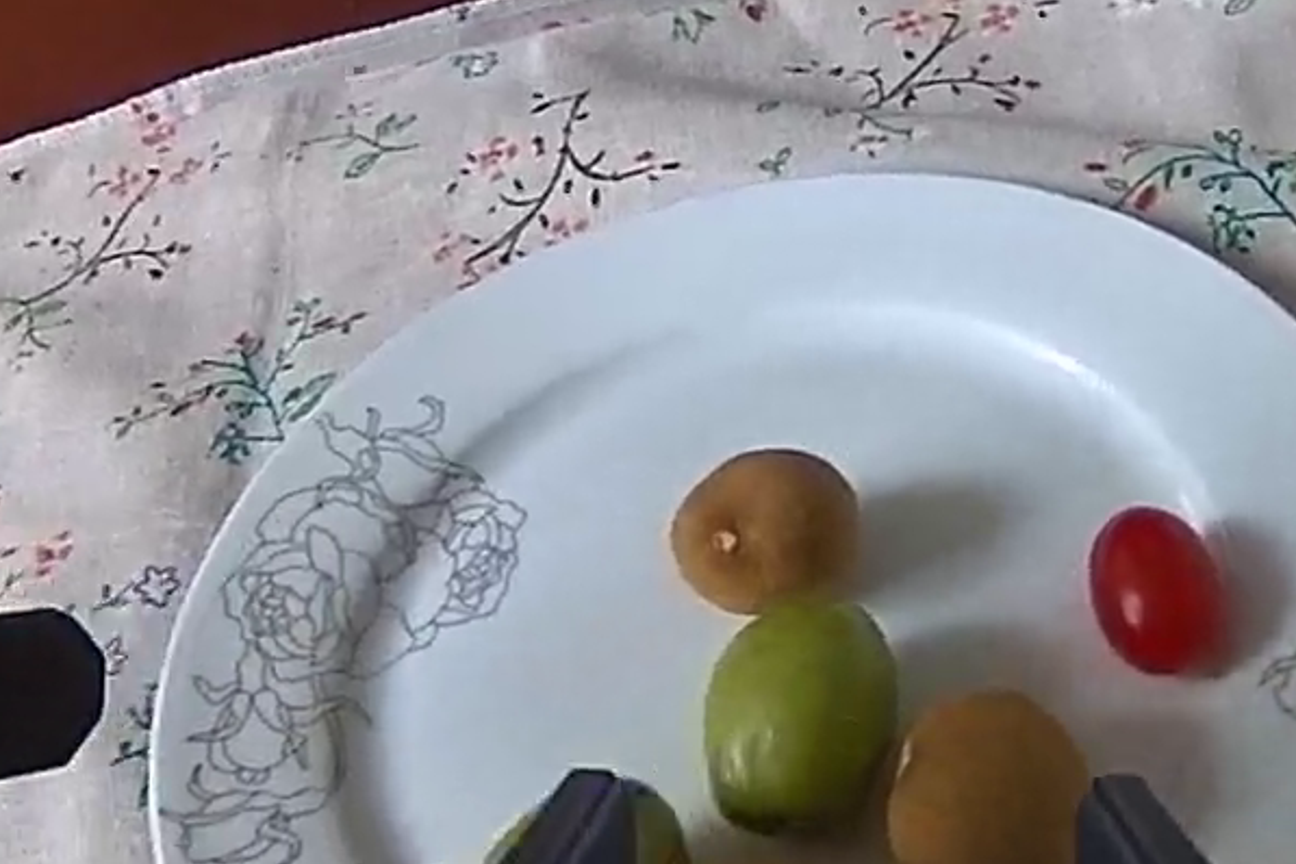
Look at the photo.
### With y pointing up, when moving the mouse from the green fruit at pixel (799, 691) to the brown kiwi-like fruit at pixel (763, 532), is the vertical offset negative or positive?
positive

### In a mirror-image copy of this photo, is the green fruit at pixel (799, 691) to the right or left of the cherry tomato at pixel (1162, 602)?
right

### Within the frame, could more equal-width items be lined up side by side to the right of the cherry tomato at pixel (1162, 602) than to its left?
no

